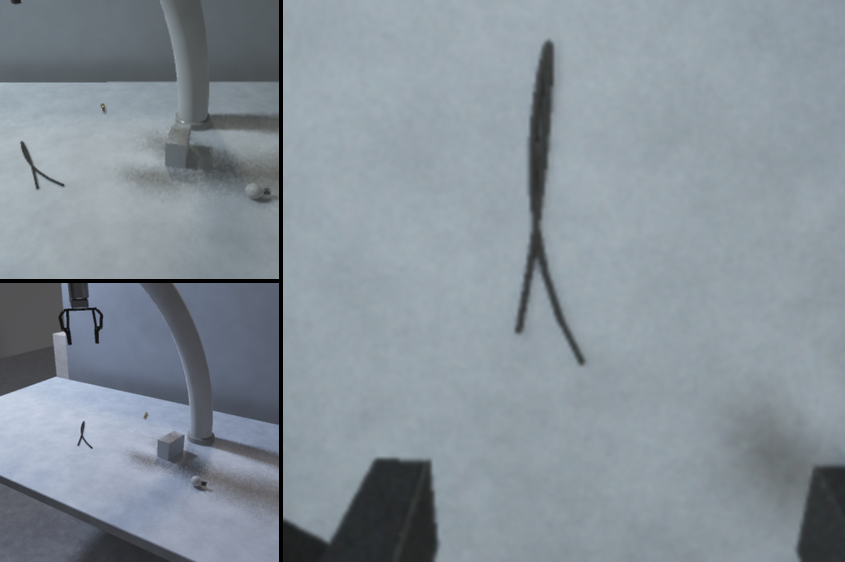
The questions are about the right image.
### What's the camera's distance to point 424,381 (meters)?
roughly 0.465 m

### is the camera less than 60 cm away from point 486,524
yes

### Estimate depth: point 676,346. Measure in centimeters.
roughly 45.8 cm

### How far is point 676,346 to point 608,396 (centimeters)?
roughly 6.1 cm

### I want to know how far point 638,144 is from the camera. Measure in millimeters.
roughly 406 mm

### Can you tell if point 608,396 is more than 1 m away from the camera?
no

